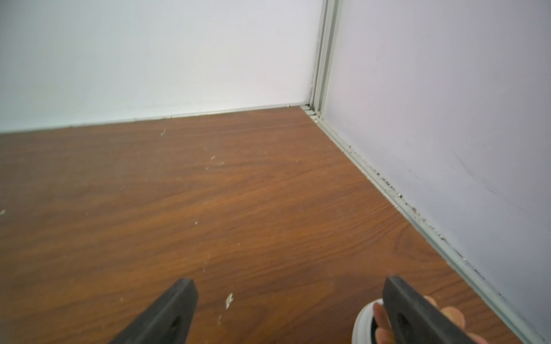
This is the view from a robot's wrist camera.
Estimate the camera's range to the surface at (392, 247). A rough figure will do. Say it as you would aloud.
Two hundred eighteen millimetres
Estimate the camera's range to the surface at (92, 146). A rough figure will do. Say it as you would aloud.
Three hundred forty-eight millimetres
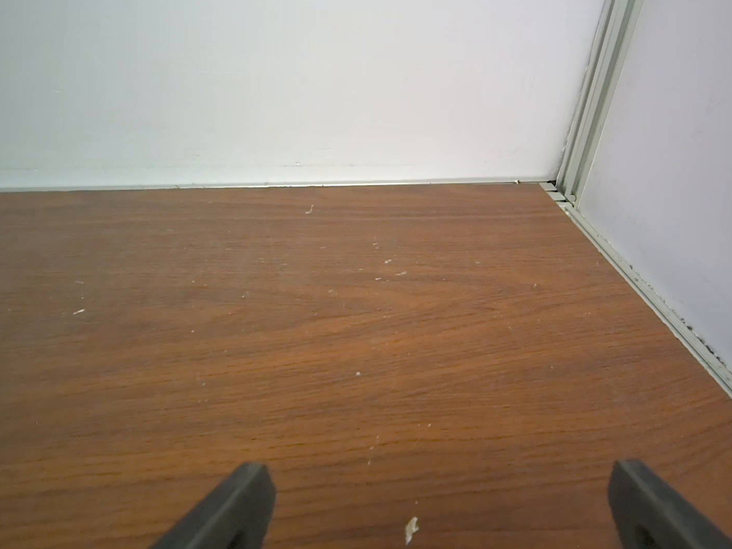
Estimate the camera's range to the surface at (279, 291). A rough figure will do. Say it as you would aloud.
Three hundred twenty-one millimetres
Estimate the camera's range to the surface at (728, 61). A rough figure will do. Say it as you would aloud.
Two hundred forty-nine millimetres
